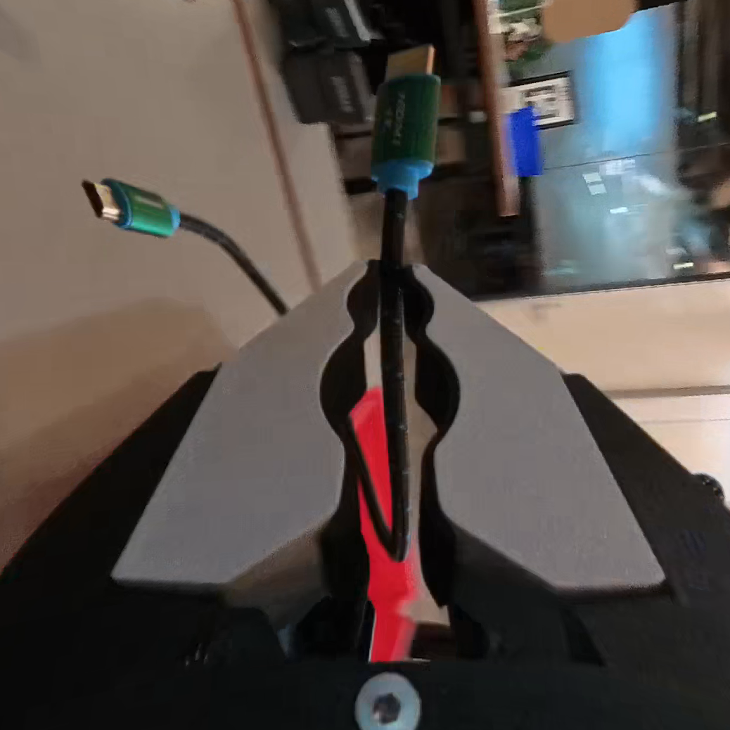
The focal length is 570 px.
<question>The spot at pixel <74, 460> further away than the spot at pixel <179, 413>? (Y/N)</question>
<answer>Y</answer>
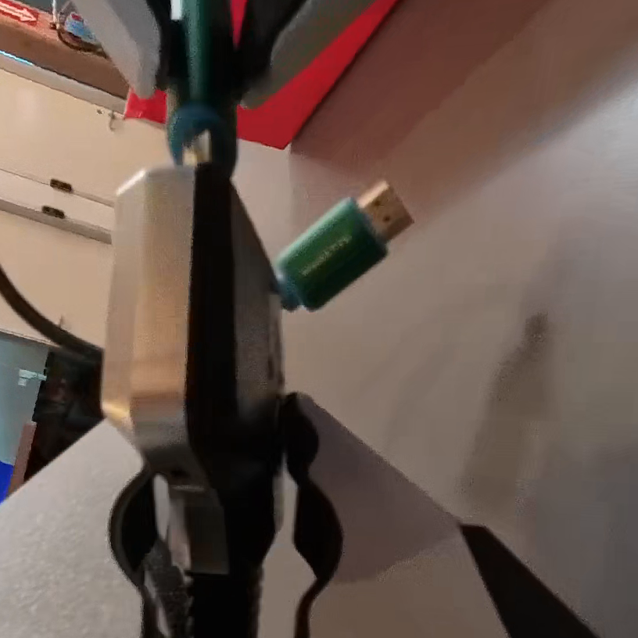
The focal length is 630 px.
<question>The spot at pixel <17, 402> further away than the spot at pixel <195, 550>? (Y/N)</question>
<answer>Y</answer>
